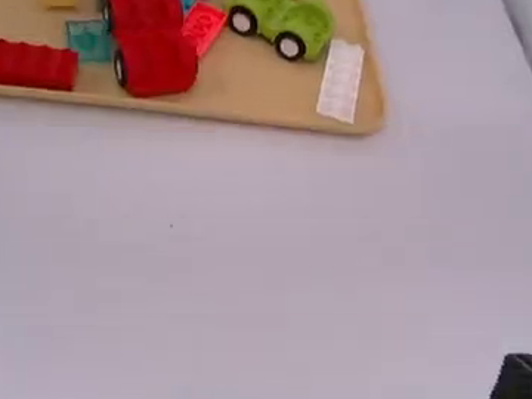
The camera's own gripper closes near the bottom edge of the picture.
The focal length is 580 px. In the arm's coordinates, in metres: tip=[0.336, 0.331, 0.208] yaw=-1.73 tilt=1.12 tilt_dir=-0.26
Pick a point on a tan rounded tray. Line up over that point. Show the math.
Tan rounded tray: pixel (231, 117)
Spot straight below the gripper: below the image
Offset right in the image: about 0.054 m
Offset up in the image: about 0.285 m
Image right, in the arm's axes = (cos(yaw), sin(yaw)) = (cos(-1.73), sin(-1.73)) = (-0.159, -0.987)
Image up, in the arm's axes = (-sin(yaw), cos(yaw)) = (0.987, -0.159)
Move = offset right * image right + offset up * image up = 0.054 * (-0.159, -0.987) + 0.285 * (0.987, -0.159) = (0.273, -0.099) m
Target = tip + move = (0.336, 0.331) + (0.273, -0.099) = (0.609, 0.232) m
Length of the move = sqrt(0.273^2 + (-0.099)^2) = 0.290 m
Lined up before moving (within 0.02 m)? 0.290 >= 0.02, so no
